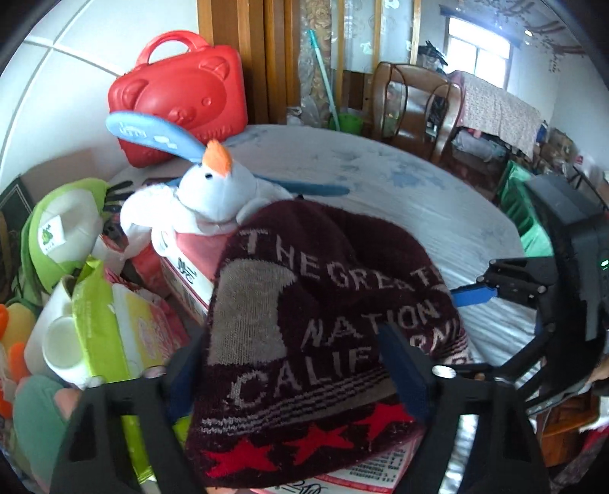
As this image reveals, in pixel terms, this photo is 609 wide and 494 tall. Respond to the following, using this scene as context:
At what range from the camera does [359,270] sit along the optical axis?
147 mm

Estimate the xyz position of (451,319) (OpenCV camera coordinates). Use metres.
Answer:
(0.108, 0.042, 0.138)

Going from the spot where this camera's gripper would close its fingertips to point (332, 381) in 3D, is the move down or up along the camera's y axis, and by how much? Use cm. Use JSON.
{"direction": "down", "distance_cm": 2.9}

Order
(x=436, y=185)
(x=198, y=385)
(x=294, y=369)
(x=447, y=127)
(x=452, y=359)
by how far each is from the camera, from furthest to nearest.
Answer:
(x=447, y=127) → (x=436, y=185) → (x=452, y=359) → (x=294, y=369) → (x=198, y=385)

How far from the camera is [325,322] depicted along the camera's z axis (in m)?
0.128

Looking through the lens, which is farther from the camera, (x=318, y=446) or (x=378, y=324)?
(x=378, y=324)

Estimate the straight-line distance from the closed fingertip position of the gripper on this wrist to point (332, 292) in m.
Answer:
0.025

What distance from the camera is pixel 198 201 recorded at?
5.68 inches

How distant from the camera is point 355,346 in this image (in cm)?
12.4

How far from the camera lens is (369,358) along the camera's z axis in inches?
4.75

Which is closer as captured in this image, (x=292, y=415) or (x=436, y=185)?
(x=292, y=415)

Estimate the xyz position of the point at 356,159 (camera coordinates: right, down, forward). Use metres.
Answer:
(0.108, -0.196, 0.417)

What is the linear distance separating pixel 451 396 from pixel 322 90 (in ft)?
4.420

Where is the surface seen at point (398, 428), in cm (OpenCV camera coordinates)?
(5.3, 9.1, 9.4)

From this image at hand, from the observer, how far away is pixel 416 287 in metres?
0.156

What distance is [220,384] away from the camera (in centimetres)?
7.9

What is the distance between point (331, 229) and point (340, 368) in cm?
8.8

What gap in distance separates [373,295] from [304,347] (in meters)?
0.057

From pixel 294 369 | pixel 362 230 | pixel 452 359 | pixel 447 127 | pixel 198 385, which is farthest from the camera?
pixel 447 127

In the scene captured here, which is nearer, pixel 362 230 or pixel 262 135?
pixel 362 230

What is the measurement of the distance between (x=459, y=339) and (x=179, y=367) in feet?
0.560

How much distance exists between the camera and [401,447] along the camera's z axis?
8.9 cm

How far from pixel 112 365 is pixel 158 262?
11.4 cm

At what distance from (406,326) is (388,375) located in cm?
3.3

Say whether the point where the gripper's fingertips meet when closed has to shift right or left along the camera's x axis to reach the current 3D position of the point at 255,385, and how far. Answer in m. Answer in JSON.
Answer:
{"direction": "left", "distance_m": 0.018}

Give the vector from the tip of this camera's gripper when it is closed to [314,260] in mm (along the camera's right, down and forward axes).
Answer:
(8, -34, 1)

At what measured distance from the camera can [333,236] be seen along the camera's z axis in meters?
0.153
